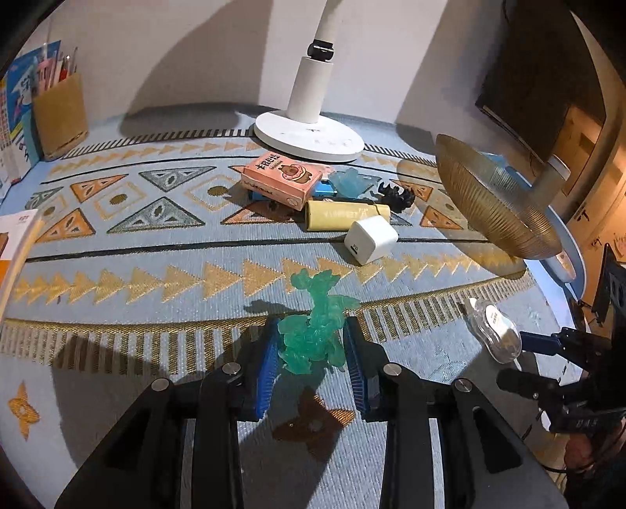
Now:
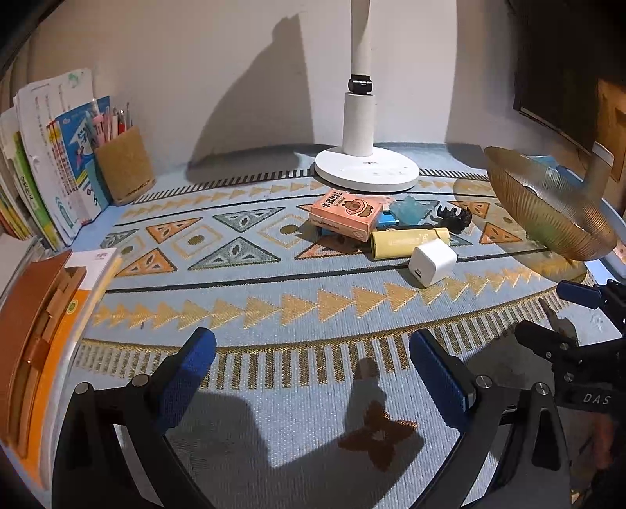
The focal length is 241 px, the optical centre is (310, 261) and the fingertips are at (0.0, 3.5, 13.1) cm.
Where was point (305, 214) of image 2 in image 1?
[236, 176]
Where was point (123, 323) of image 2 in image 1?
[41, 298]
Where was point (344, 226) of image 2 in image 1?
[278, 192]
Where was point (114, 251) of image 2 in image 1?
[36, 212]
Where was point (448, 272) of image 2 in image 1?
[386, 251]
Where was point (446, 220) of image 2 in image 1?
[387, 197]
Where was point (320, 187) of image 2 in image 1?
[256, 149]
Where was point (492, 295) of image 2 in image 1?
[431, 279]
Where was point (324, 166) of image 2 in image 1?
[264, 128]
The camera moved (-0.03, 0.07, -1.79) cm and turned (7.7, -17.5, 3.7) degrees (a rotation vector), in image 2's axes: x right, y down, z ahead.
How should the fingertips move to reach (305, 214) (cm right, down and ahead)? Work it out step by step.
In image 1: (236, 176)
Lens distortion: small
With the camera's turn undone = (236, 176) rotated by (-7.7, 17.5, -3.7) degrees = (309, 216)
Parallax in x = 309 - 305 = 4 px, too small to triangulate
Depth ≈ 25.8 cm
Right of the camera = (x - centre x) * depth / focal length = (305 - 310) * 25.8 / 241 = -0.5 cm
Down from the camera = (y - centre y) * depth / focal length = (214 - 261) * 25.8 / 241 = -5.0 cm
From the fingertips = (right, down, depth) - fingertips = (-0.5, -5.0, 25.8) - (0.0, 3.5, 13.1) = (-0.5, -8.5, 12.7) cm
Would closing now pinch that exact spot? no
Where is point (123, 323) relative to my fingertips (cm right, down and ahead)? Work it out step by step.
In image 1: (41, 298)
Lens distortion: too large to triangulate
Depth ≈ 15.6 cm
Right of the camera ≈ -16.1 cm
Down from the camera ≈ 5.4 cm
From the fingertips = (right, down, depth) - fingertips = (-16.1, 5.4, 15.6) - (0.0, 3.5, 13.1) = (-16.1, 1.9, 2.5) cm
Would closing now pinch that exact spot? no
